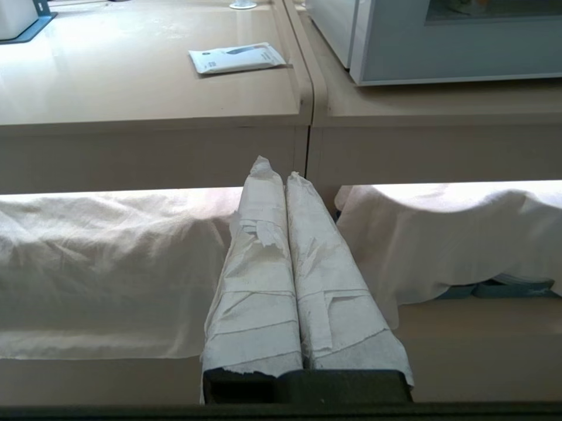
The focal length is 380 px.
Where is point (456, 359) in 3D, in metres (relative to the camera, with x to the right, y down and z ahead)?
(0.380, 0.324, 0.852)

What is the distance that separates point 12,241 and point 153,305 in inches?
11.88

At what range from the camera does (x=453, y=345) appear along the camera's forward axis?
2.643 ft

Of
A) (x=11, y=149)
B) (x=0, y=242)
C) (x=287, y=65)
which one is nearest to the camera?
(x=11, y=149)

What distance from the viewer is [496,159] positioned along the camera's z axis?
48.5cm

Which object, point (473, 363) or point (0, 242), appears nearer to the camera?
point (0, 242)

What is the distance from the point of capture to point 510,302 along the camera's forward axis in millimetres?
845

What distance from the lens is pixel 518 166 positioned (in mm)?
497

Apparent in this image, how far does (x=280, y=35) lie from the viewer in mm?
622

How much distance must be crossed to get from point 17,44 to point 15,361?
60.6 centimetres

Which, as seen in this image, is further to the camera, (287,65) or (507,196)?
(507,196)

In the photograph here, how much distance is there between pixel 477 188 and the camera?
72.4cm

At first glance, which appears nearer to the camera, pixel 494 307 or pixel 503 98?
pixel 503 98

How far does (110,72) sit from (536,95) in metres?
0.540

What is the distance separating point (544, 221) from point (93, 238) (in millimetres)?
832

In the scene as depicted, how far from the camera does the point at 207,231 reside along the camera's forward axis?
69.0cm

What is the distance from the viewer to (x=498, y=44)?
0.438 metres

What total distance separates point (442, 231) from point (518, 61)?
332 mm

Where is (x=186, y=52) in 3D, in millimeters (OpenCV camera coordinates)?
(-144, -240, 567)

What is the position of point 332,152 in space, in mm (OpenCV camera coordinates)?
(61, -69, 462)

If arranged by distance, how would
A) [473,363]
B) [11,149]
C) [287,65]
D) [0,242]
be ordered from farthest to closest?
[473,363]
[0,242]
[287,65]
[11,149]

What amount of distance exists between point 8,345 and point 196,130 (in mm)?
646

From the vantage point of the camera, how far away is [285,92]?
0.459 m
